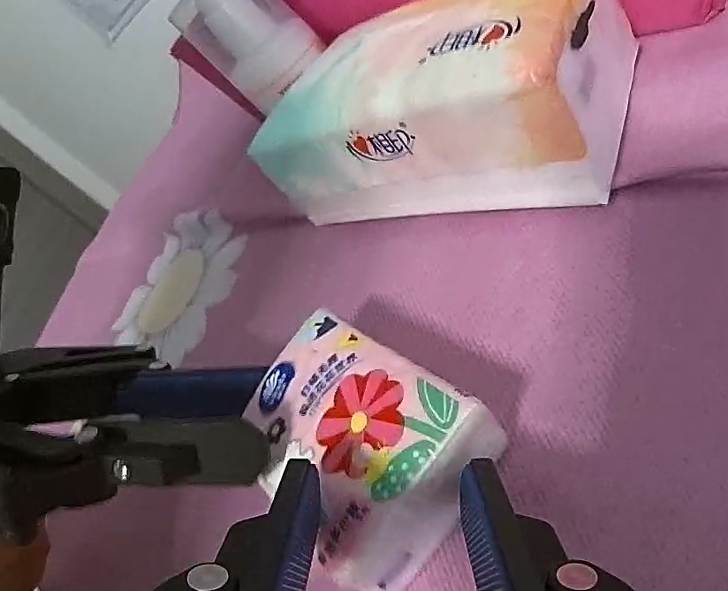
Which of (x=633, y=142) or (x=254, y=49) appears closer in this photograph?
(x=633, y=142)

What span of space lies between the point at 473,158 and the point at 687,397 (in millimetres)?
87

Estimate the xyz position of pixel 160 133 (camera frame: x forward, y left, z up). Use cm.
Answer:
(98.7, 39.8, 31.9)

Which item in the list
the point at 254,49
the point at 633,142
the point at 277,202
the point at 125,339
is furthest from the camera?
the point at 125,339

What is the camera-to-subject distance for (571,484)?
0.119 metres

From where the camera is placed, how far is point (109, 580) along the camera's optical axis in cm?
21.4

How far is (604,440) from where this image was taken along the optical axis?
12.0 cm

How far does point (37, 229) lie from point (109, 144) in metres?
0.364

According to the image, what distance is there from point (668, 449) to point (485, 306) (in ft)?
0.244

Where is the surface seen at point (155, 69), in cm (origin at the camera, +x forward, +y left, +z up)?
(78.1, 33.6, 36.6)

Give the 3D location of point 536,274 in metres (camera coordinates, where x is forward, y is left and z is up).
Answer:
(0.161, -0.052, 0.007)

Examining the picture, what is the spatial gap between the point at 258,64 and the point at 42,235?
1.364 metres

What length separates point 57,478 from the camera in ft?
0.374

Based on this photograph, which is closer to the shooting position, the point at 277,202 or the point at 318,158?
the point at 318,158

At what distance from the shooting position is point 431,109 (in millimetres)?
143

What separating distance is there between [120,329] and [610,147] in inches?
12.57

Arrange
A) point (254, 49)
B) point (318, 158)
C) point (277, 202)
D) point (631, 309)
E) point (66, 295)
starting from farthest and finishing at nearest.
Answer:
point (66, 295), point (277, 202), point (254, 49), point (318, 158), point (631, 309)

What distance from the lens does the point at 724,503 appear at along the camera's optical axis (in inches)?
3.67

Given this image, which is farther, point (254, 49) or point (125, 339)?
point (125, 339)

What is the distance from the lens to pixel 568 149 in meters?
0.134

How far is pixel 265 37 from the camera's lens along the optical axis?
0.219 meters

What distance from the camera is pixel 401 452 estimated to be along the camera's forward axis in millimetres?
124

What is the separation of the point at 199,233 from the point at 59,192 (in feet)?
4.170
